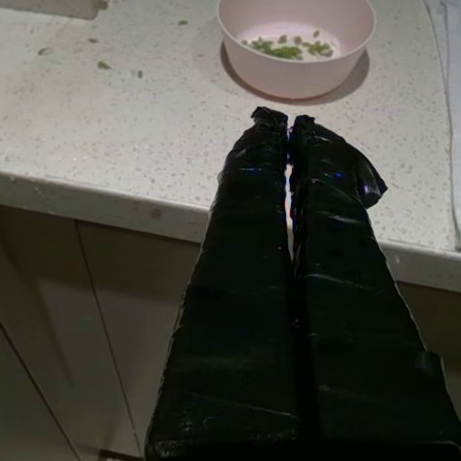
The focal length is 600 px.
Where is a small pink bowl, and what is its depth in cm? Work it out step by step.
Position in the image: (294, 3)
Edge pixels: (223, 33), (371, 33)
Apparent size = 371 − 223 = 148 px
True size ≈ 11.4 cm
Depth = focal length × true size / apparent size = 600 × 11.4 / 148 = 46.2 cm
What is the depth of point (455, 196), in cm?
39.4
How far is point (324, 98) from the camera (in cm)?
45.4
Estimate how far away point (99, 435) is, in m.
0.874
